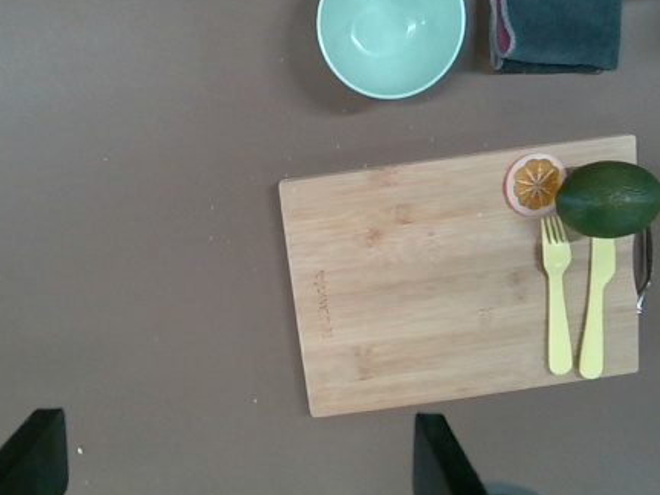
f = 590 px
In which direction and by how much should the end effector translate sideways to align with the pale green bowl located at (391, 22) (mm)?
Right: 107 mm

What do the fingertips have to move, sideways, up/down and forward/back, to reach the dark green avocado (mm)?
Right: 282 mm; up: 34 mm; forward: 327 mm

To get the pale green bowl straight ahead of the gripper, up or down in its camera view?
Up

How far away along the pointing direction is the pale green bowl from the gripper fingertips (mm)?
371 mm

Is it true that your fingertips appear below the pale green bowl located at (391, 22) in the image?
Yes

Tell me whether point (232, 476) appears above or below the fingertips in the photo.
Below

